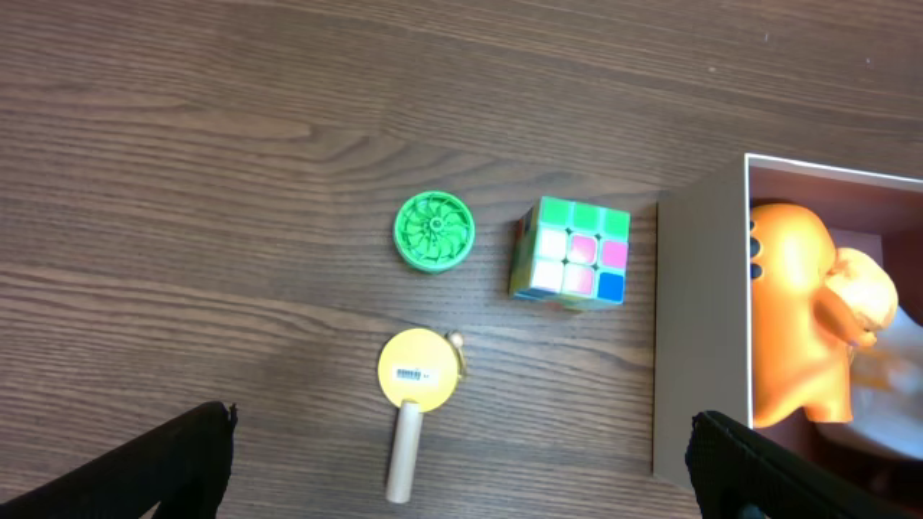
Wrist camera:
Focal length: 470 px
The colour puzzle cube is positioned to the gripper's right.
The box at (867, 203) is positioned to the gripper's right.
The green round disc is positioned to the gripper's left.
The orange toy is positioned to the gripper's right.
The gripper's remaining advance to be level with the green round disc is twenty-one centimetres.
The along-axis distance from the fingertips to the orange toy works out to sixteen centimetres.
